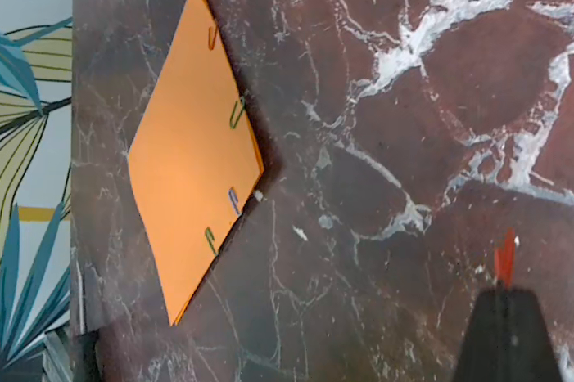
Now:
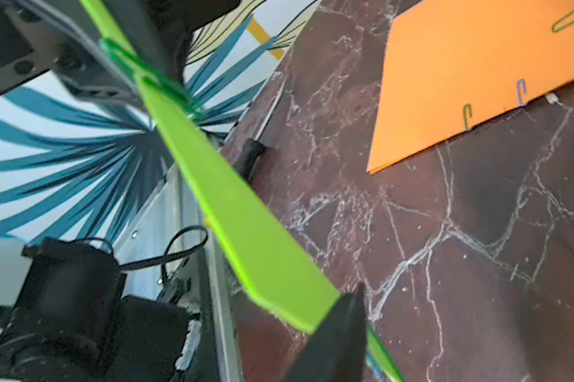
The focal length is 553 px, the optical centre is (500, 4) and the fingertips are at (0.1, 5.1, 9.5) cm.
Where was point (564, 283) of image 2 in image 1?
[326, 370]
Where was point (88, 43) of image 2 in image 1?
out of view
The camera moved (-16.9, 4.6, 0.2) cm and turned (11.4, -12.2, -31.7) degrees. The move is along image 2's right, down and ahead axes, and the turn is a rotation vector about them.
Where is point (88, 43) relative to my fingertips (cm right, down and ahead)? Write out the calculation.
In image 1: out of view, so can't triangulate
Depth ~ 16.4 cm
Right of the camera = (x - centre x) * depth / focal length = (88 - 500) * 16.4 / 553 = -12.2 cm
Down from the camera = (y - centre y) * depth / focal length = (43 - 4) * 16.4 / 553 = 1.2 cm
From the fingertips = (right, down, depth) - fingertips = (-12.2, 1.2, 16.4) - (0.1, 5.1, 9.5) = (-12.3, -3.9, 6.9) cm
Between the fingers? no
